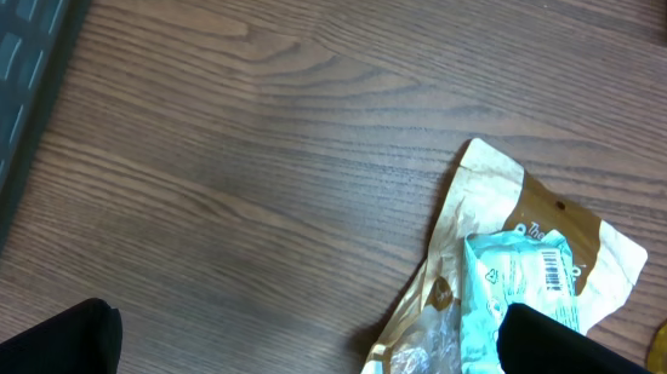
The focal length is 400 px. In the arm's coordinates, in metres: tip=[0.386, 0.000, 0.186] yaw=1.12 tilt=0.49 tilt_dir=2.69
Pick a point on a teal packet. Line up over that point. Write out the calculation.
Teal packet: at (517, 269)
Where the gripper would land: (299, 238)
Offset right in the picture ≈ 0.132 m
Offset up in the picture ≈ -0.012 m
Picture right, in the arm's axes = (cos(yaw), sin(yaw)) = (cos(1.12), sin(1.12)) = (0.436, 0.900)
Picture up, in the arm's axes = (-sin(yaw), cos(yaw)) = (-0.900, 0.436)
Move = offset right × picture right + offset up × picture up = 0.132 × (0.436, 0.900) + (-0.012) × (-0.900, 0.436) = (0.068, 0.114) m
Goal = tip + move = (0.386, 0.000) + (0.068, 0.114) = (0.454, 0.114) m
Distance to move = √(0.068² + 0.114²) = 0.133 m
Lined up before moving (within 0.02 m)? 0.133 ≥ 0.02, so no
